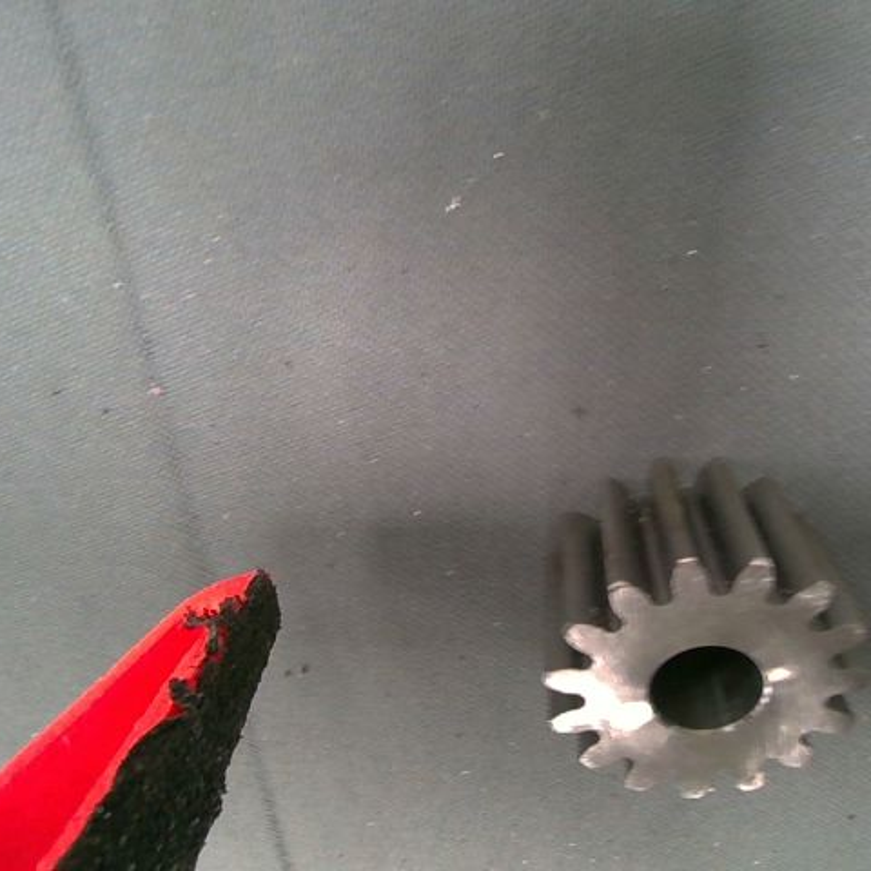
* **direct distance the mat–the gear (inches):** 2.4
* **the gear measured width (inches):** 1.4
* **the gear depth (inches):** 3.7
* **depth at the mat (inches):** 3.5
